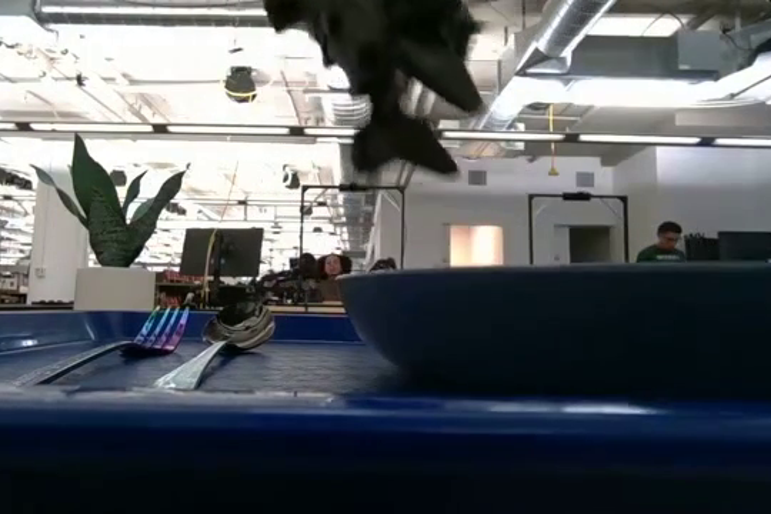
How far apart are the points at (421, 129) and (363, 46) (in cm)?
7.6
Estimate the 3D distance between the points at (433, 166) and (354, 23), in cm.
11.8
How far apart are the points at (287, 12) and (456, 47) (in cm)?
17.5
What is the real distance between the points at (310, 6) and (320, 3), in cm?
1.1
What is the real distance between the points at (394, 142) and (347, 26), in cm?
9.0
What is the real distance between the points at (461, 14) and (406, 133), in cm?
9.7
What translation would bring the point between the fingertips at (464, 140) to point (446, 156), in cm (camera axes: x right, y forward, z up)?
-0.7, 2.9, -0.4
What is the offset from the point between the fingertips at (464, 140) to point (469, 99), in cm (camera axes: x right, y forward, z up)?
-0.4, -2.7, 1.9
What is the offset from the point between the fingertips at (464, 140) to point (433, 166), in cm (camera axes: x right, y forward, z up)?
-1.6, 2.8, -1.2
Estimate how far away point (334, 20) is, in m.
0.349
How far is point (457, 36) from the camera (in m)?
0.368
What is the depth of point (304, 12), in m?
0.373
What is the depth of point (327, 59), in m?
0.375
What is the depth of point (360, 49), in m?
0.330
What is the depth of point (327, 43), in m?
0.362
